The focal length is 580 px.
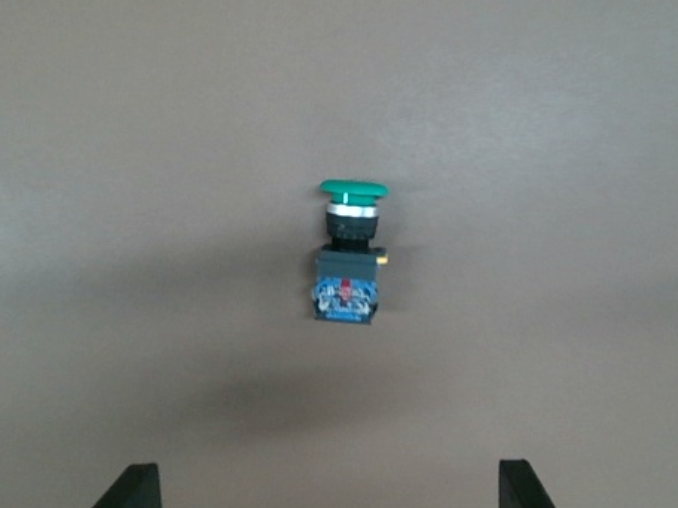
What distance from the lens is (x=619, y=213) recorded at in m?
0.325

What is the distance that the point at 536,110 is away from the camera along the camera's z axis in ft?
1.060

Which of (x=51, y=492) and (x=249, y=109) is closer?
(x=249, y=109)

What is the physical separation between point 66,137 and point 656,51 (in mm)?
343

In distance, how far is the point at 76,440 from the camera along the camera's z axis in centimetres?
36.4

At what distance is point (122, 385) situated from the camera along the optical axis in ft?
1.176

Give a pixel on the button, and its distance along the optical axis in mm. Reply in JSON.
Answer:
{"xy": [345, 253], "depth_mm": 315}

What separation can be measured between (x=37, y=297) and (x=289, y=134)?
0.183m

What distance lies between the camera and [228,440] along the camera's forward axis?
1.171 feet

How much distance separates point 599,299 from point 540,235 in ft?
0.172

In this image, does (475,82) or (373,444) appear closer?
(475,82)

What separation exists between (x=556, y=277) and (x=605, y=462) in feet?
0.394

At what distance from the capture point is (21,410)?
14.37 inches

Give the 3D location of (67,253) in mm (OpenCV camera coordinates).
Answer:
(-163, 0, 352)

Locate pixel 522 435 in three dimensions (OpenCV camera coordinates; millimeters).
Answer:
(112, 111, 343)

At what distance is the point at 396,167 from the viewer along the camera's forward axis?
0.333m

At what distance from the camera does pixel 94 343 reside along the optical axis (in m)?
0.357
